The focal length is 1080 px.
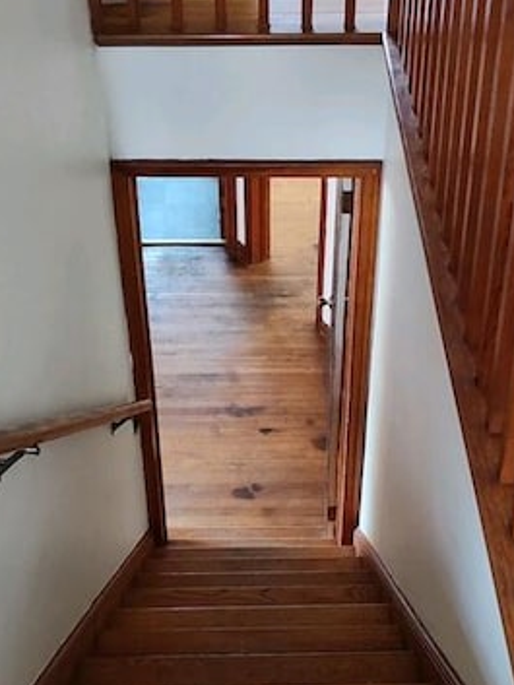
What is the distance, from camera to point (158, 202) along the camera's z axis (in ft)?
26.1

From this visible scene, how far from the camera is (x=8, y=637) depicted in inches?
86.6

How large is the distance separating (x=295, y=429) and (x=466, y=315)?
3.91 m

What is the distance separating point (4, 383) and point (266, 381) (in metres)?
4.25

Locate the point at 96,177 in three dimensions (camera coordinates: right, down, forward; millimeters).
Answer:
(-490, -502, 3337)

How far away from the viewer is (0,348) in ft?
7.07

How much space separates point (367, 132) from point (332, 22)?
0.36 metres

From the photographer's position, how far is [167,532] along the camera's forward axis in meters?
5.16

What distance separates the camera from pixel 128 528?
4.03 meters

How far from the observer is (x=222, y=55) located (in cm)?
339

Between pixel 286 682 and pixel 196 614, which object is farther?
pixel 196 614

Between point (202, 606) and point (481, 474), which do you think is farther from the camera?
point (202, 606)

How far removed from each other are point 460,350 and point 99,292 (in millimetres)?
1563

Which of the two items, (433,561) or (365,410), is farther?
(365,410)

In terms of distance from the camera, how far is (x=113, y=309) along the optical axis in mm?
3665

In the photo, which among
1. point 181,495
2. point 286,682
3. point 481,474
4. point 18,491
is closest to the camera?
point 481,474

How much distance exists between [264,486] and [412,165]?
312 cm

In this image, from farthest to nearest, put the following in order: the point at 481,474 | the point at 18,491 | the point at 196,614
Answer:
1. the point at 196,614
2. the point at 18,491
3. the point at 481,474

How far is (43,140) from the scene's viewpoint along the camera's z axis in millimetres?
2604

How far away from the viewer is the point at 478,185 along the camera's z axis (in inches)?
81.9

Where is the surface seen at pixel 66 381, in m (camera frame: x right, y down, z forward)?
(-0.50, 0.10, 2.88)

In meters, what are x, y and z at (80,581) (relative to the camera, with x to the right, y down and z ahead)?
(-0.49, 0.67, 3.03)

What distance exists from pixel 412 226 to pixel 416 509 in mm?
762
